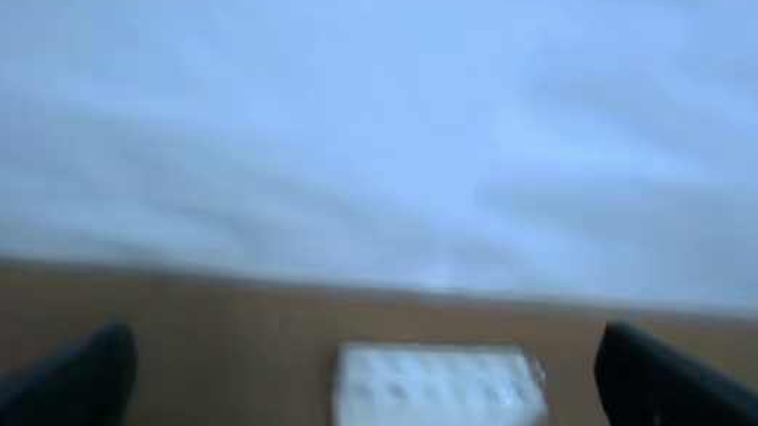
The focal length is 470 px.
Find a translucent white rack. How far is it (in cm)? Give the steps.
Position in the image: (416, 390)
Edges: (335, 390), (542, 390)
Size in pixels = 542 - 335 = 207 px
Actual size ≈ 19.5 cm
Depth = focal length * actual size / size in pixels = 470 * 19.5 / 207 = 44.3 cm
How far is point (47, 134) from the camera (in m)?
0.46
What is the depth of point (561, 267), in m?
0.60
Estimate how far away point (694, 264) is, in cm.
61.0
